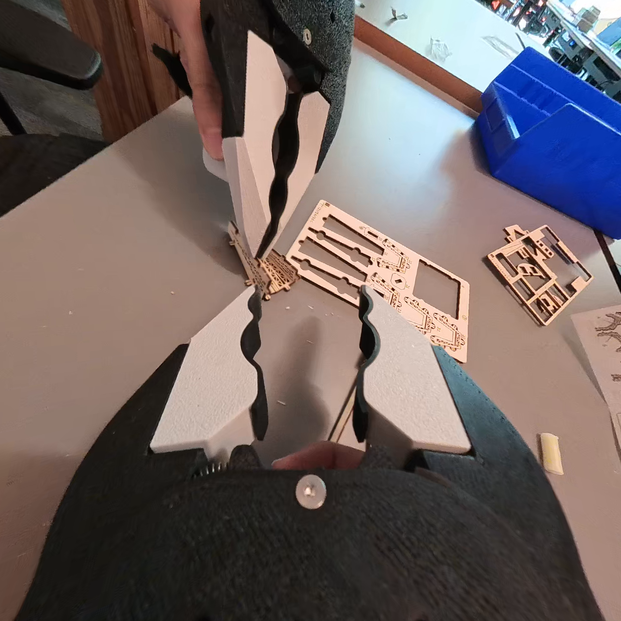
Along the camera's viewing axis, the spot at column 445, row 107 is 464 mm out.
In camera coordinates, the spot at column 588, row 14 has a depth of 3437 mm.
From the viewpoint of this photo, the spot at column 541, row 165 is 364 mm away.
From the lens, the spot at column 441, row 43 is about 561 mm away.
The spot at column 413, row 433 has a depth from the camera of 64 mm.
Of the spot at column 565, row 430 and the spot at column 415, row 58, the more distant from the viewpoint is the spot at column 415, row 58.
